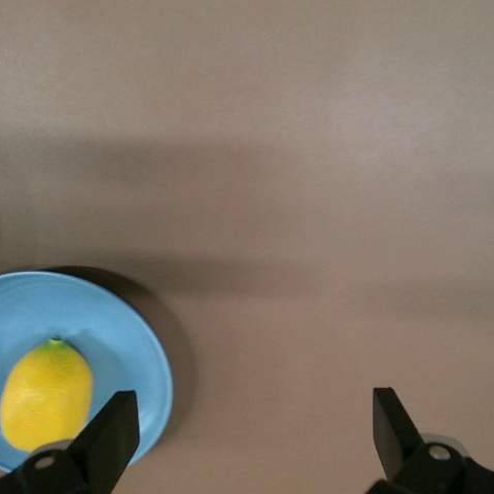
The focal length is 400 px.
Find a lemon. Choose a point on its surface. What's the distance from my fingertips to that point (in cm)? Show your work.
Where the fingertips would meet: at (257, 393), depth ≈ 16.4 cm
Lemon: at (46, 395), depth ≈ 29.2 cm
Forward = object depth - fingertip depth = 29.2 - 16.4 = 12.8 cm
Right of the fingertips ≈ -16.4 cm
Down from the fingertips ≈ 4.9 cm
Total distance = √(forward² + right² + down²) = √(12.8² + (-16.4)² + 4.9²) = 21.4 cm
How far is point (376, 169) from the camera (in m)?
0.32
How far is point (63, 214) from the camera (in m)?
0.32
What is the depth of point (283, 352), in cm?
35.5
